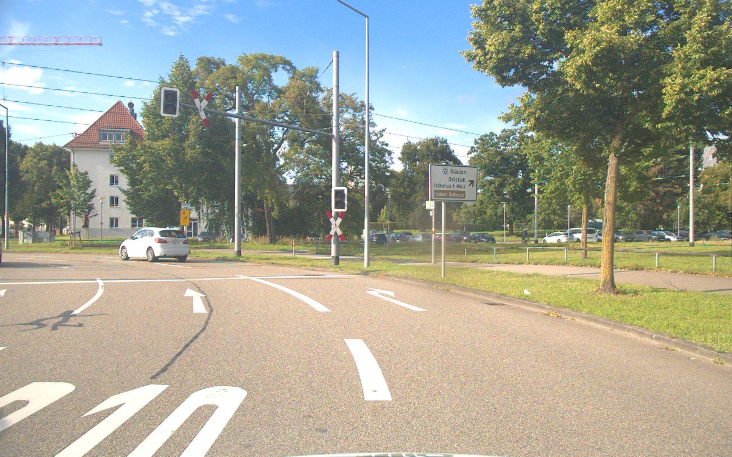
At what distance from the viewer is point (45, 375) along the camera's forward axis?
6.18 metres

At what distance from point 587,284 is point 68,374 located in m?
13.8

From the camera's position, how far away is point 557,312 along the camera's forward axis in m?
11.7

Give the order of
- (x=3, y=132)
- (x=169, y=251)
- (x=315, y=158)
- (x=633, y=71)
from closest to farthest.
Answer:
1. (x=633, y=71)
2. (x=169, y=251)
3. (x=3, y=132)
4. (x=315, y=158)

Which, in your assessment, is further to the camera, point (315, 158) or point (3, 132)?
point (315, 158)

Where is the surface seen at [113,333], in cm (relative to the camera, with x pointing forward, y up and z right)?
(860, -145, -361)

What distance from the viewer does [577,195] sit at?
27184 mm

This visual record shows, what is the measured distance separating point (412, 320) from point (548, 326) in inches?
88.3

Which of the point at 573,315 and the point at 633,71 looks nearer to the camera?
the point at 573,315

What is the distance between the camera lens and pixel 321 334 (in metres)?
8.90

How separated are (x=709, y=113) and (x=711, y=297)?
3856mm

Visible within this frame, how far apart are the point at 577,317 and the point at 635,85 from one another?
7.53 metres

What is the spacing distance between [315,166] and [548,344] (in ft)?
149

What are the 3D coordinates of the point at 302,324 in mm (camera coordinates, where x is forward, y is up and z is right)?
(9742, -1507, -1098)

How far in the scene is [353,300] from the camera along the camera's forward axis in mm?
13301

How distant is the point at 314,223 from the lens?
180ft

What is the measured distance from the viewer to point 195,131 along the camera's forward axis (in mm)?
34695

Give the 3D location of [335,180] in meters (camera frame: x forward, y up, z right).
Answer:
(50.77, 3.50, -3.01)

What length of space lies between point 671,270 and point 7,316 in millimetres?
19263

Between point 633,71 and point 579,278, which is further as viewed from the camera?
point 579,278

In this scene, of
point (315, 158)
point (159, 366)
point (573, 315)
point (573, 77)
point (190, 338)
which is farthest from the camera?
point (315, 158)

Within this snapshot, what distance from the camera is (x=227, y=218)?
181 feet

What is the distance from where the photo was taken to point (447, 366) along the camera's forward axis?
6.87m
